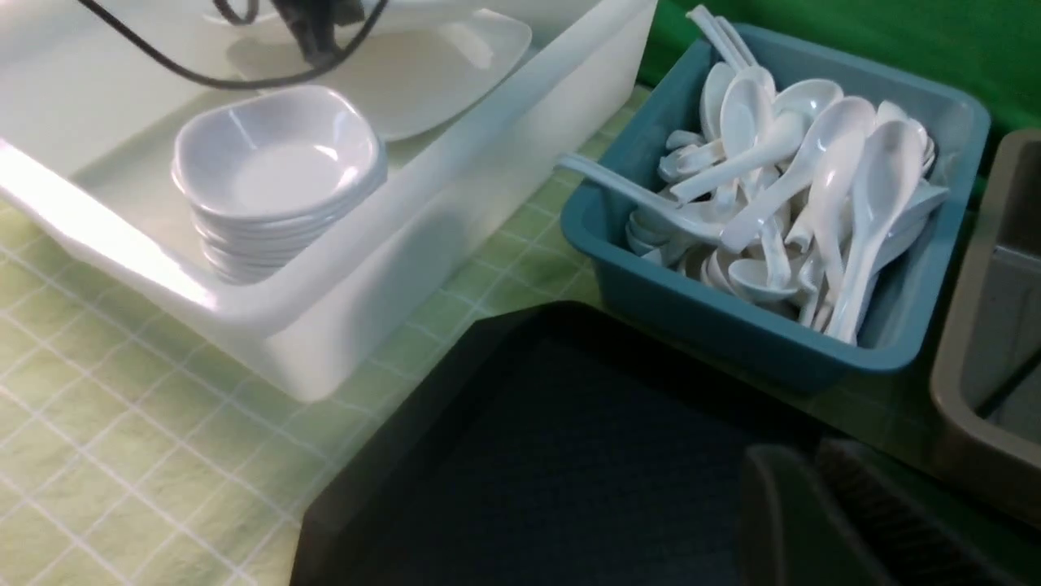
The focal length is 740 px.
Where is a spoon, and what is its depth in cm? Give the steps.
Pixel: (847, 116)
Edge pixels: (722, 236), (867, 101)
Span in pixels = √((867 − 722)² + (236 − 101)²) = 198 px
True span ≈ 14.2 cm
Distance from the camera = focal length × true span ÷ span in pixels = 740 × 14.2 ÷ 198 = 53.1 cm
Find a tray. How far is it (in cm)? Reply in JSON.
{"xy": [547, 470], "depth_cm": 47.0}
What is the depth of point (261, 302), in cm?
37.4
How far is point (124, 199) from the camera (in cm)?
60.3
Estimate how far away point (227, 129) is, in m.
0.500
